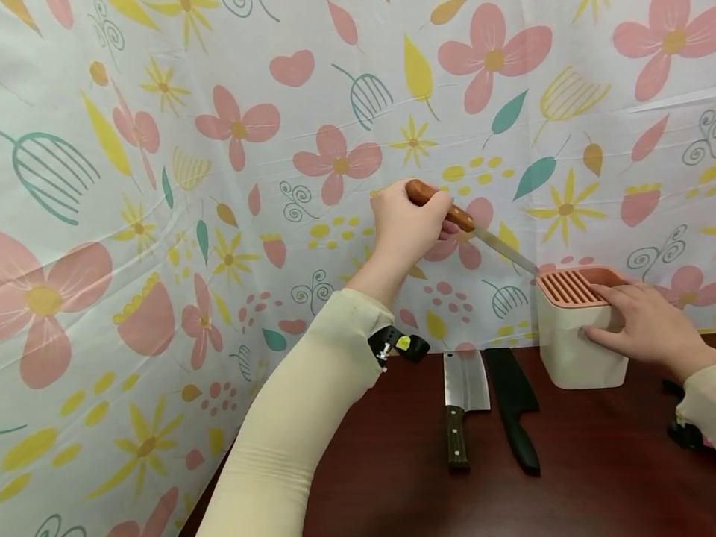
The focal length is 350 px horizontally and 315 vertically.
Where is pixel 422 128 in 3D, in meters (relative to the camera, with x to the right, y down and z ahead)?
(0.100, -0.239, 0.537)

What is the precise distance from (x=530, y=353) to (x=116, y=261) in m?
0.715

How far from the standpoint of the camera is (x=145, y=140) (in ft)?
1.654

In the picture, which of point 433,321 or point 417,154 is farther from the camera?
point 433,321

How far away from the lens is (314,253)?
2.273 ft

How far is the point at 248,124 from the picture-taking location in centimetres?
59.1

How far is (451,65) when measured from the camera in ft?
1.622

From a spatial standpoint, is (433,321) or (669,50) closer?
(669,50)

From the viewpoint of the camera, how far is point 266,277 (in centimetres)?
76.1

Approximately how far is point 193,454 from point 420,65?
704mm

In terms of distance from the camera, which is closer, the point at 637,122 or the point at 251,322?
the point at 637,122

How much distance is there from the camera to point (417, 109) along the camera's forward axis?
0.524 m

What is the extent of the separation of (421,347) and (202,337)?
345 millimetres

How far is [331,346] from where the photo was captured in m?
0.333

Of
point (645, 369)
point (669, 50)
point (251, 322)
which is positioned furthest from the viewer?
point (251, 322)

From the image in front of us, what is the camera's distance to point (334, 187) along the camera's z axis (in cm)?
62.4

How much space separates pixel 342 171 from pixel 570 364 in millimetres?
532

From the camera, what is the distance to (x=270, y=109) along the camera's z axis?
57.2 cm

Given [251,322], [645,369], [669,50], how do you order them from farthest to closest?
[251,322]
[645,369]
[669,50]

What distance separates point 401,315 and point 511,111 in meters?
0.454

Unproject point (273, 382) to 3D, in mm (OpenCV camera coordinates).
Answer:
(-78, 118, 336)

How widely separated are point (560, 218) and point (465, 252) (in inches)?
6.74

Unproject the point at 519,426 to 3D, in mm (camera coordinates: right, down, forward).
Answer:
(256, 280, 544)
